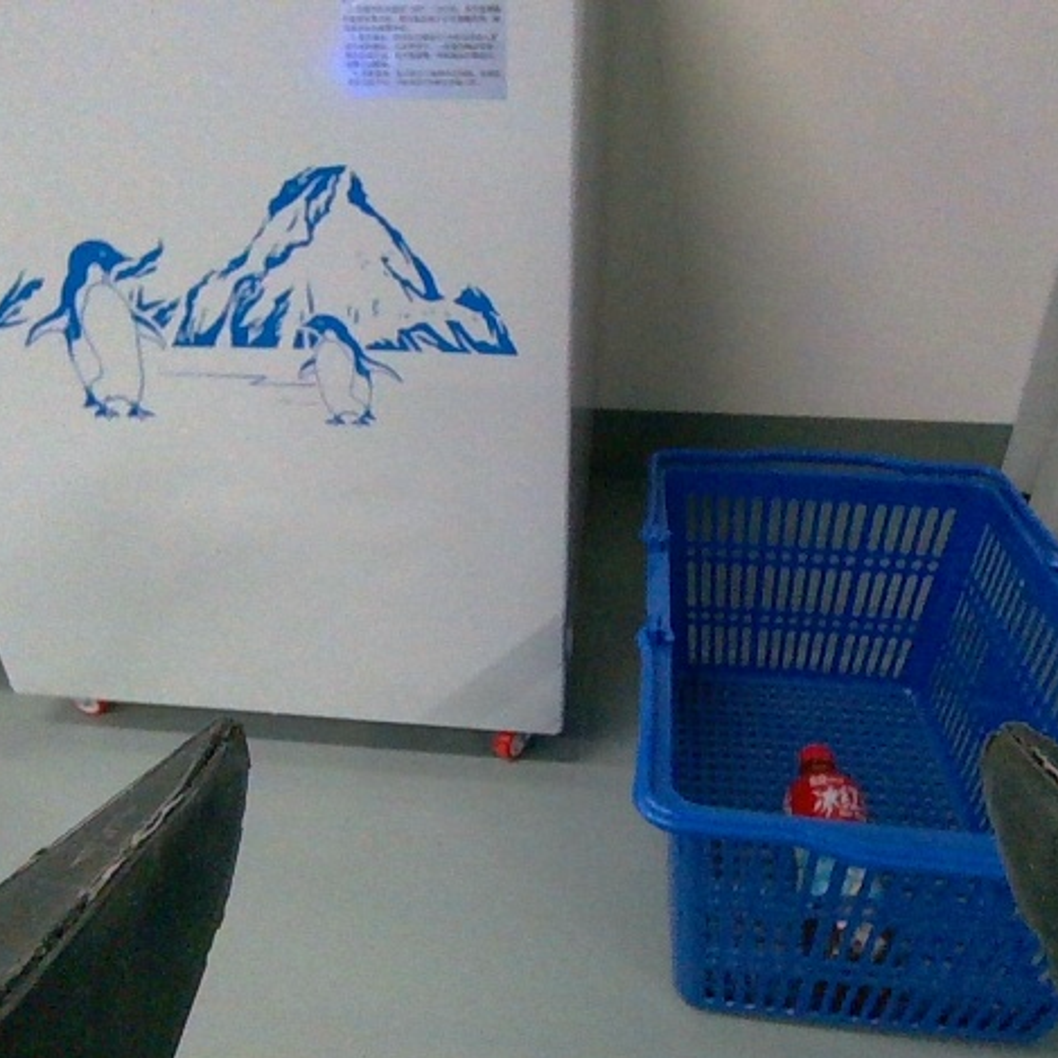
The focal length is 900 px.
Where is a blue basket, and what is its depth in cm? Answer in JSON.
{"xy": [653, 655], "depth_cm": 64.8}
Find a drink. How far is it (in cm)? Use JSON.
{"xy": [826, 795], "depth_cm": 73.3}
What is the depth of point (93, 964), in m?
0.072
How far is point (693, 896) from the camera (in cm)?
57.5
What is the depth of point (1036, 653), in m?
0.695
